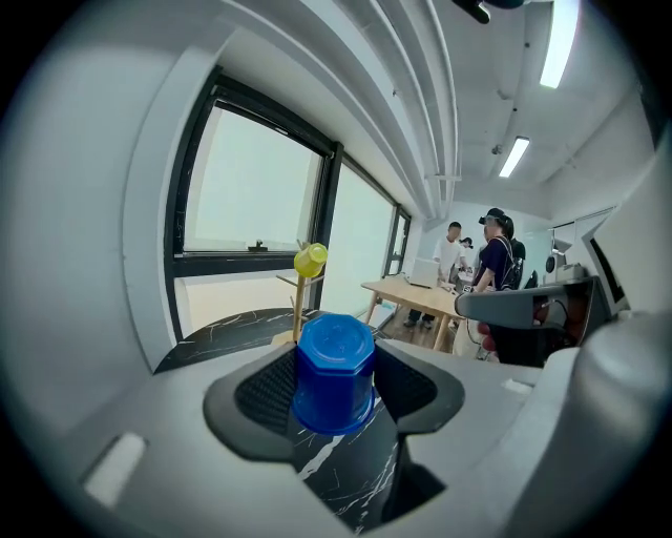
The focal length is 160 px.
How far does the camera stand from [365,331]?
0.11 meters

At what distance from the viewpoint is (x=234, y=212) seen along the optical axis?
72.0 cm

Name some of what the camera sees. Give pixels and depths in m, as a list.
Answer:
- blue cup (334, 373): 0.083 m

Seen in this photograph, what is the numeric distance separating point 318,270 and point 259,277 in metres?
0.67

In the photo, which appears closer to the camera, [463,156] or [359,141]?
[359,141]

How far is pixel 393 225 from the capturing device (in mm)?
2496

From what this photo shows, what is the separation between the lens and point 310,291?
4.026 ft

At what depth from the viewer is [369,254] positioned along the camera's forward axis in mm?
2032

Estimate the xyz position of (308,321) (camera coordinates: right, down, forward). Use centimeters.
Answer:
(-11.7, 24.3, 65.3)

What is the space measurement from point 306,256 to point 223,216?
0.64 metres

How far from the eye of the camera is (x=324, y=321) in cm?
11.0

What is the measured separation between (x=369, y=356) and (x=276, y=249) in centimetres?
98.5

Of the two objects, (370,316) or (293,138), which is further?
(370,316)

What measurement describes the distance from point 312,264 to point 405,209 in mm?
2971

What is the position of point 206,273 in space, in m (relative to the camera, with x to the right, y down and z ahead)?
(-0.591, 0.042, 0.607)

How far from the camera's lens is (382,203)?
2.07m

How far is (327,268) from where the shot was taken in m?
1.37

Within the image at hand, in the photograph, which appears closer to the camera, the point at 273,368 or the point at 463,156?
the point at 273,368
